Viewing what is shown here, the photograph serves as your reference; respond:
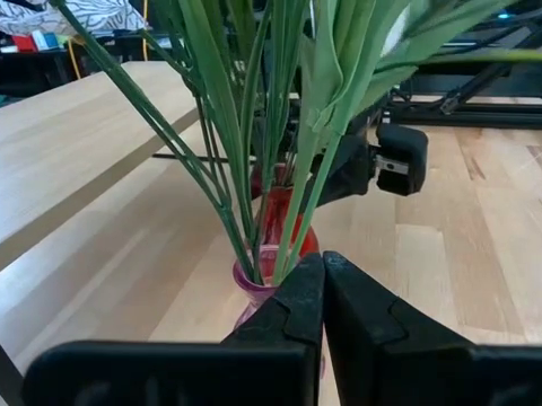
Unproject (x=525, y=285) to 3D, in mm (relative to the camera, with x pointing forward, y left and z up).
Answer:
(315, -225, -73)

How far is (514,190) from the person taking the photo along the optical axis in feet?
1.452

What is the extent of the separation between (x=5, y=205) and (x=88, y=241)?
0.228m

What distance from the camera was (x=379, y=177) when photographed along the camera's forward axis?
33.1 cm

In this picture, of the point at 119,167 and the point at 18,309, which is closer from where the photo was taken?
the point at 119,167

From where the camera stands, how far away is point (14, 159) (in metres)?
0.253

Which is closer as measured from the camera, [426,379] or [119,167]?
[426,379]

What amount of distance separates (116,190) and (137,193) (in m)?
0.034

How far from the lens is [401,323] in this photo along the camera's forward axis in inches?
2.48

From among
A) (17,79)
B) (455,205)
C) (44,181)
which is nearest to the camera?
(44,181)

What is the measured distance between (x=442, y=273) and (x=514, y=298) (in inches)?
2.34

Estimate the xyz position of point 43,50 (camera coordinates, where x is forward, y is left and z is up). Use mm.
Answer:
(1996, 1235, 831)

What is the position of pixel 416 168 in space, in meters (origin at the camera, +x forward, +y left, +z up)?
(0.313, -0.125, 0.030)

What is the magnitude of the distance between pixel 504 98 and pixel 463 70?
0.151 metres

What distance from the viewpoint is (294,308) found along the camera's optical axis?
6.9 cm

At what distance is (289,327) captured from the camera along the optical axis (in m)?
0.062

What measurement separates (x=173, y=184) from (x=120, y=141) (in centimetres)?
25.2

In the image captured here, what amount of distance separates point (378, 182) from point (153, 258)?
0.240 m

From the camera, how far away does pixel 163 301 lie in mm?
330

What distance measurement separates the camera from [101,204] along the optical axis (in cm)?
48.1

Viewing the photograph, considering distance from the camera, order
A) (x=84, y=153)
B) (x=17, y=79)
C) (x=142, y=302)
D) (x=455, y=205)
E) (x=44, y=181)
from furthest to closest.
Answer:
(x=17, y=79) > (x=455, y=205) > (x=142, y=302) > (x=84, y=153) > (x=44, y=181)

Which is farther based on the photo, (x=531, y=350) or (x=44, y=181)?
(x=44, y=181)

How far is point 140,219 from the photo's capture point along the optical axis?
17.58 inches
